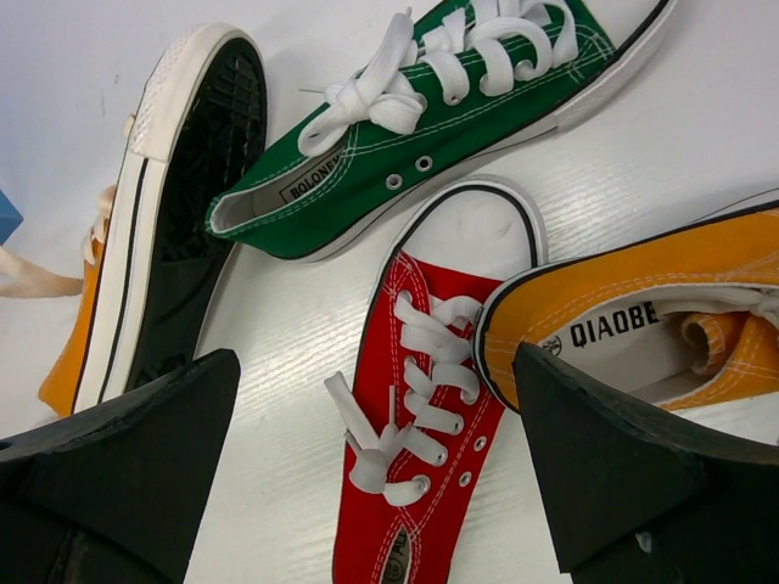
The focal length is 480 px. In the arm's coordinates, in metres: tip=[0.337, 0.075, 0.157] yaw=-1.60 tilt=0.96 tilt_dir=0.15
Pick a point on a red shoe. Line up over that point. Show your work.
Red shoe: at (420, 416)
Spot straight below the gripper: (424, 347)
Offset right in the picture ≈ 0.001 m
Offset up in the picture ≈ -0.030 m
Picture right, in the arm's axes = (cos(yaw), sin(yaw)) = (cos(-1.60), sin(-1.60)) = (-0.029, -1.000)
Picture up, in the arm's axes = (-sin(yaw), cos(yaw)) = (1.000, -0.029)
Move = offset right × picture right + offset up × picture up = 0.001 × (-0.029, -1.000) + (-0.030) × (1.000, -0.029) = (-0.030, 0.000) m
New position = tip + move = (0.337, 0.075) + (-0.030, 0.000) = (0.307, 0.075) m
Length of the move = √((-0.030)² + 0.000²) = 0.030 m
Lined up already (within 0.02 m)? 0.030 ≥ 0.02, so no
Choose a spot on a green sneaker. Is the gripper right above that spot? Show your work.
Green sneaker: at (460, 85)
Spot straight below the gripper: (424, 347)
Offset right in the picture ≈ 0.023 m
Offset up in the picture ≈ 0.111 m
Picture right, in the arm's axes = (cos(yaw), sin(yaw)) = (cos(-1.60), sin(-1.60)) = (-0.029, -1.000)
Picture up, in the arm's axes = (-sin(yaw), cos(yaw)) = (1.000, -0.029)
Move = offset right × picture right + offset up × picture up = 0.023 × (-0.029, -1.000) + 0.111 × (1.000, -0.029) = (0.110, -0.026) m
New position = tip + move = (0.337, 0.075) + (0.110, -0.026) = (0.447, 0.049) m
Length of the move = √(0.110² + (-0.026)²) = 0.113 m
Lined up (within 0.02 m)? 0.113 ≥ 0.02, so no
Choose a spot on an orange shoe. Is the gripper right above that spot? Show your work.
Orange shoe: at (152, 267)
Spot straight below the gripper: (424, 347)
Offset right in the picture ≈ -0.126 m
Offset up in the picture ≈ 0.039 m
Picture right, in the arm's axes = (cos(yaw), sin(yaw)) = (cos(-1.60), sin(-1.60)) = (-0.029, -1.000)
Picture up, in the arm's axes = (-sin(yaw), cos(yaw)) = (1.000, -0.029)
Move = offset right × picture right + offset up × picture up = -0.126 × (-0.029, -1.000) + 0.039 × (1.000, -0.029) = (0.043, 0.125) m
New position = tip + move = (0.337, 0.075) + (0.043, 0.125) = (0.380, 0.200) m
Length of the move = √(0.043² + 0.125²) = 0.132 m
Lined up (within 0.02 m)? 0.132 ≥ 0.02, so no
